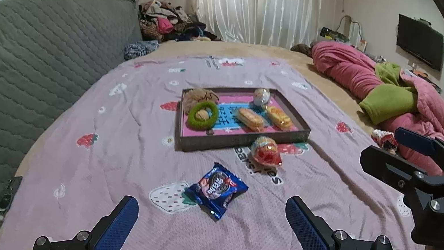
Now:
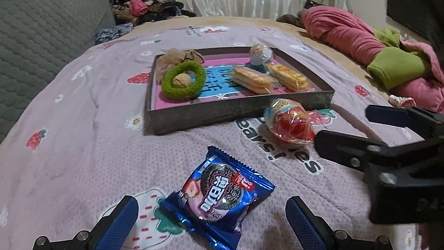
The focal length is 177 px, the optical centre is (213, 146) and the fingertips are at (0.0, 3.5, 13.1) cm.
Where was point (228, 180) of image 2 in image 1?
[223, 180]
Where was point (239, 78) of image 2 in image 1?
[241, 117]
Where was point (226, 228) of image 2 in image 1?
[219, 204]
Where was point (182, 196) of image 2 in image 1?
[198, 185]
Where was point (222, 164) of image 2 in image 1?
[221, 172]
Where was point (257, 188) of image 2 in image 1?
[237, 187]
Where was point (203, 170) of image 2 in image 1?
[210, 174]
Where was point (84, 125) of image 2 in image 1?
[130, 137]
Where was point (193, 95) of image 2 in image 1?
[208, 127]
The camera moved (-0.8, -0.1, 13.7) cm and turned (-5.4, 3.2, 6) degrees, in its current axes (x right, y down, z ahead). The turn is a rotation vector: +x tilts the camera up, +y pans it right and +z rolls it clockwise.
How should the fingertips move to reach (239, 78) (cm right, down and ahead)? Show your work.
Same point in image 1: (241, 117)
Lens distortion: too large to triangulate
Depth ~ 28.0 cm
Right of the camera ~ 4.3 cm
Down from the camera ~ -11.4 cm
From the fingertips = (right, down, depth) - fingertips = (4.3, -11.4, 28.0) - (0.0, 3.5, 13.1) = (4.3, -14.9, 14.9) cm
Between the fingers? no
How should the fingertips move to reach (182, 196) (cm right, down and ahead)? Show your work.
Same point in image 1: (198, 185)
Lens distortion: small
With the camera's turn undone = (198, 185) rotated by (5.4, -3.2, -6) degrees = (192, 170)
Disparity in y = 170 - 196 = -26 px
Pixels from centre = 170 - 146 = 24 px
Depth = (focal length * move down - pixels from centre * move ahead) / disparity = (177 * (-0.1) - 24 * 13.7) / (-26) = (-17.7 - 328.8) / (-26) = -346.5 / (-26) = 13.3 cm
Right of the camera ~ -2.4 cm
Down from the camera ~ 3.9 cm
From the fingertips = (right, down, depth) - fingertips = (-2.4, 3.9, 13.3) - (0.0, 3.5, 13.1) = (-2.4, 0.4, 0.2) cm
Between the fingers? maybe
